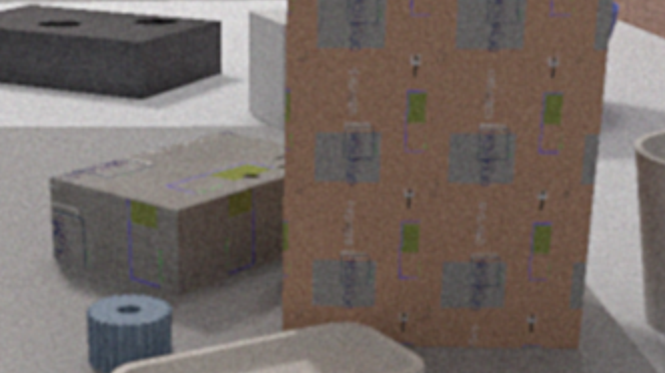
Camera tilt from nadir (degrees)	74 deg
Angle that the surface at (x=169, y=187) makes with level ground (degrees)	0 deg
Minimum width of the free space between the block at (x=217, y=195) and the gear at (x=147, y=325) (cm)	6.0 centimetres
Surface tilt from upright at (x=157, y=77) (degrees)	0 deg
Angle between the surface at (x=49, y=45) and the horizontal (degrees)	89 deg
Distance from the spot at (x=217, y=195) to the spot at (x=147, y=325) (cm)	12.2 centimetres
